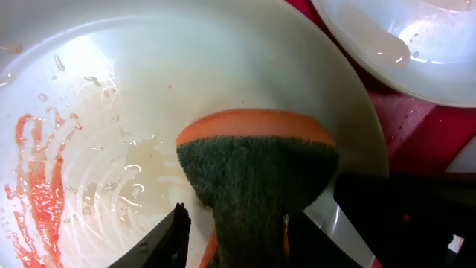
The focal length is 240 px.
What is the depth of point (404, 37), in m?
0.100
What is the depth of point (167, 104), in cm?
9.7
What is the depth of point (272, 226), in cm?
7.3
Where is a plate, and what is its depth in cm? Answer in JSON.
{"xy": [136, 67], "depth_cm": 9.2}
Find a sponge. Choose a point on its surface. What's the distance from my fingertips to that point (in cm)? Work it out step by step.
Where the fingertips would meet: at (236, 220), depth ≈ 9.5 cm
Sponge: at (258, 155), depth ≈ 7.0 cm
Forward = object depth − fingertip depth = 7.0 − 9.5 = -2.5 cm
Right of the fingertips ≈ 0.7 cm
Down from the fingertips ≈ -2.8 cm
Straight-line distance = √(forward² + right² + down²) = √((-2.5)² + 0.7² + (-2.8)²) = 3.8 cm
